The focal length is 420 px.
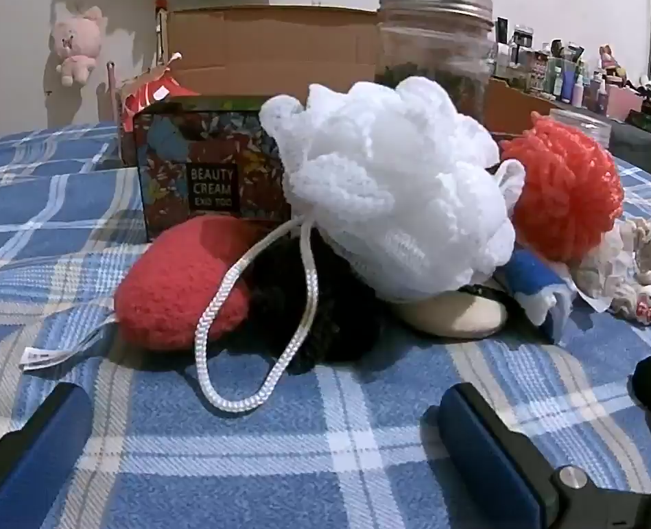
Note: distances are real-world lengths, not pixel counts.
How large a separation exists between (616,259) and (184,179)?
0.655 feet

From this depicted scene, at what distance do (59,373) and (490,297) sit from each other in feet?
0.49

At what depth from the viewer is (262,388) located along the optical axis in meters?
0.11

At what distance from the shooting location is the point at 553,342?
144 millimetres

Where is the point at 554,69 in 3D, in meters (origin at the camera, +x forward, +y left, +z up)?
(1.235, -0.847, 0.685)

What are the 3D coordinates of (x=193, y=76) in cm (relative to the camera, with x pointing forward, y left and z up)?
(45.5, 15.3, 22.9)

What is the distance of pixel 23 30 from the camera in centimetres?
95.9

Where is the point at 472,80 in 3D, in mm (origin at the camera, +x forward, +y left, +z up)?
(172, -70, 83)

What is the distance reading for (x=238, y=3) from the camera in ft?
3.62

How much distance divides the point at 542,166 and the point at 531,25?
1.61 metres

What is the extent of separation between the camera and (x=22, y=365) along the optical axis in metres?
0.10

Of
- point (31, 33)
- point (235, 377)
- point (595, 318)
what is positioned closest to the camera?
point (235, 377)

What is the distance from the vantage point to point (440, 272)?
11.2 cm

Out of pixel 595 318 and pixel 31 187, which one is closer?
pixel 595 318

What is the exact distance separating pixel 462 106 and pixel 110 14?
1.32m

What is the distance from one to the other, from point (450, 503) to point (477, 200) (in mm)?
78

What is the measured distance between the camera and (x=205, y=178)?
0.558ft

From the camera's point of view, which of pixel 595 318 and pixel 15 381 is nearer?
pixel 15 381

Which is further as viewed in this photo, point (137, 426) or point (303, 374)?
point (303, 374)

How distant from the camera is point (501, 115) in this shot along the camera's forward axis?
1.297 feet

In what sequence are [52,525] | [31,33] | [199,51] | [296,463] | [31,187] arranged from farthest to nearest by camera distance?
[31,33], [199,51], [31,187], [296,463], [52,525]

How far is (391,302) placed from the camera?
133 millimetres

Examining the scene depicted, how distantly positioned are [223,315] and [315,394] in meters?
0.03
